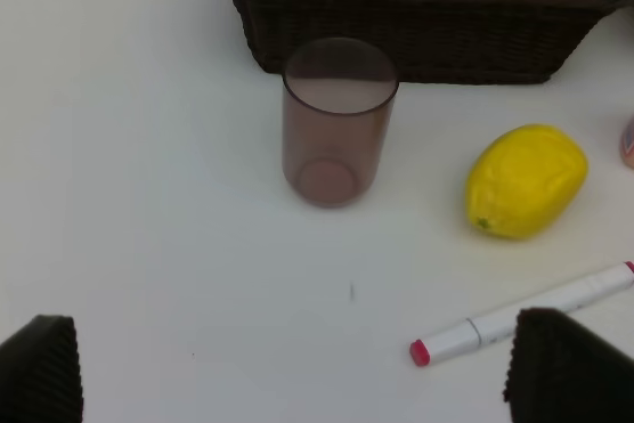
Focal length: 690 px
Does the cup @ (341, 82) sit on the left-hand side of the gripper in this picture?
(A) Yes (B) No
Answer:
(B) No
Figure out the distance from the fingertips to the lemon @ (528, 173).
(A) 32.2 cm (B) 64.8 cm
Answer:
(A) 32.2 cm
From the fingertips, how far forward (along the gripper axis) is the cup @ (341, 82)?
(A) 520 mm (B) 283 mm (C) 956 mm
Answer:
(B) 283 mm
